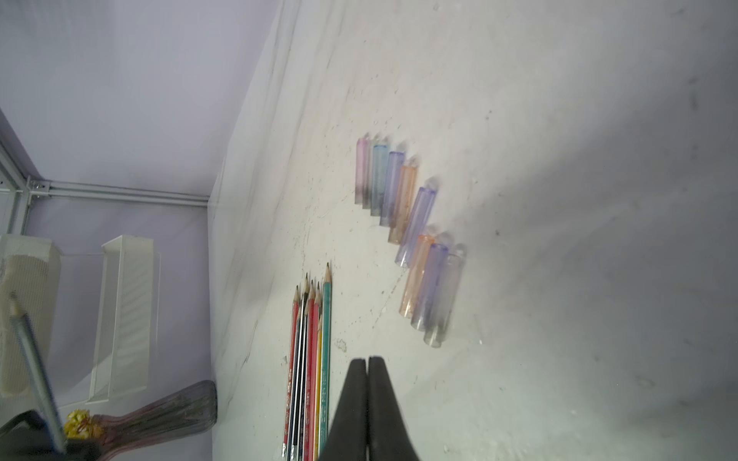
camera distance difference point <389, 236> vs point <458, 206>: 3.8 cm
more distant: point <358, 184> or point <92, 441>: Point <92, 441>
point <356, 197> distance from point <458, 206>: 8.7 cm
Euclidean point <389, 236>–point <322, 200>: 10.0 cm
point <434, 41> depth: 15.5 cm
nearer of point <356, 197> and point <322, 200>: Point <356, 197>
